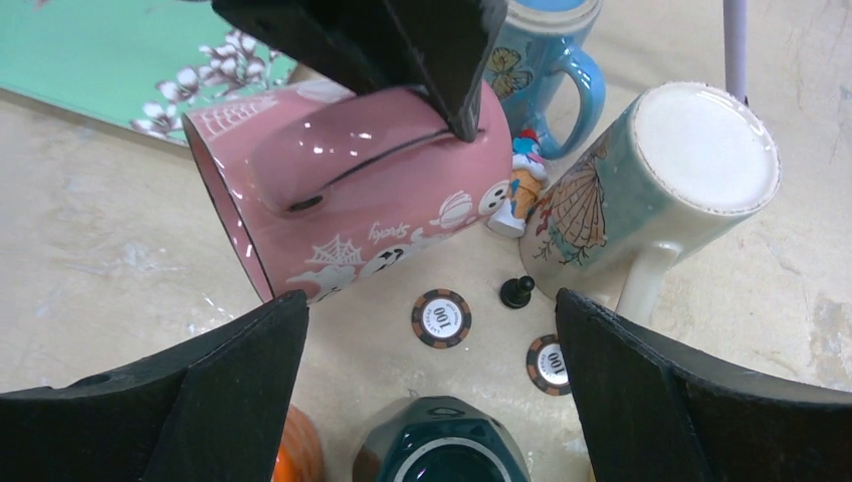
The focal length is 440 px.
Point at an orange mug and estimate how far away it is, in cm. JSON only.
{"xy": [293, 456], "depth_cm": 19.3}
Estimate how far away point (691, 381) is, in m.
0.07
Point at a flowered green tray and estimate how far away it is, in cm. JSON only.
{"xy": [129, 60], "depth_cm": 32.8}
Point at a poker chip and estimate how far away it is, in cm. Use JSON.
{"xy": [442, 320], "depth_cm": 29.1}
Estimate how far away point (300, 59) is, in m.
0.10
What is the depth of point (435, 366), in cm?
28.2
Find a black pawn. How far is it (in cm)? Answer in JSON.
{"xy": [515, 290], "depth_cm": 28.7}
